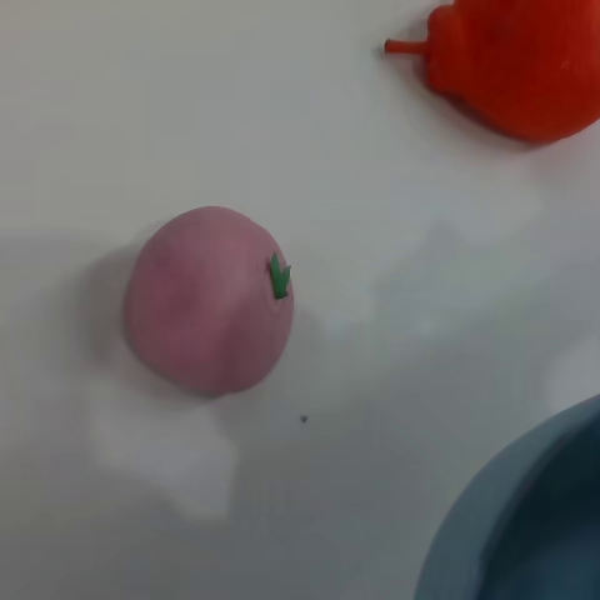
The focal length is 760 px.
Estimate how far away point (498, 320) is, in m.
0.316
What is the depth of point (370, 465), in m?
0.280
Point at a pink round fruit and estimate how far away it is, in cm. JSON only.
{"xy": [210, 301], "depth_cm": 23.7}
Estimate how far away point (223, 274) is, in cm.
23.9
